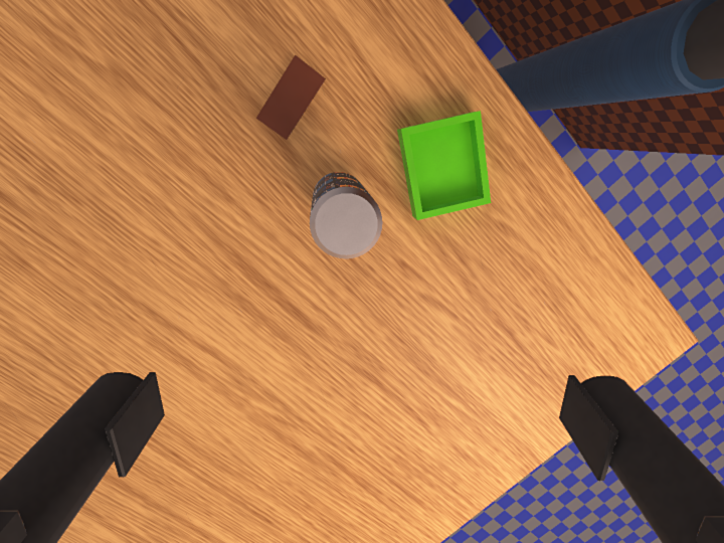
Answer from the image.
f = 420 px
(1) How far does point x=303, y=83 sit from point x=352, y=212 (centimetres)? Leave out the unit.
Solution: 16.6
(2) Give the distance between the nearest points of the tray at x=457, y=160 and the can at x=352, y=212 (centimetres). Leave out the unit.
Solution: 4.5
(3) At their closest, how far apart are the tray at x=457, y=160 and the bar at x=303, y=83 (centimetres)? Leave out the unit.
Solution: 8.2
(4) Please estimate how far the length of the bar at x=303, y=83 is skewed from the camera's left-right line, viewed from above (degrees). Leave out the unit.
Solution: 54
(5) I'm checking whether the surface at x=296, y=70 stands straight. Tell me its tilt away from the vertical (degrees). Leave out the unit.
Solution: 90
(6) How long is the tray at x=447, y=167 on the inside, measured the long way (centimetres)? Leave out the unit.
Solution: 7.5
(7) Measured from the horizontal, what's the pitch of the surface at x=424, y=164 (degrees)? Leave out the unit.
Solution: 0
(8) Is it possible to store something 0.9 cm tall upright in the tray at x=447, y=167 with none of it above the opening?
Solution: Yes.
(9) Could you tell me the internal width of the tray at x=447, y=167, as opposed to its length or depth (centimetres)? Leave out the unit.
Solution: 6.3
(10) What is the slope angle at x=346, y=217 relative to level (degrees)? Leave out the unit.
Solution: 0
